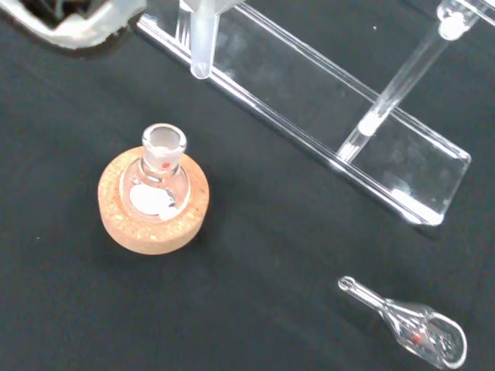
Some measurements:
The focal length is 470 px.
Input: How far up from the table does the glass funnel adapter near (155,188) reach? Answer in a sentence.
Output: The glass funnel adapter near (155,188) rises 0.079 m from the table.
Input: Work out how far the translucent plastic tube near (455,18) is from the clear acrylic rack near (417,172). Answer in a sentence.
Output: The translucent plastic tube near (455,18) and the clear acrylic rack near (417,172) are 0.175 m apart.
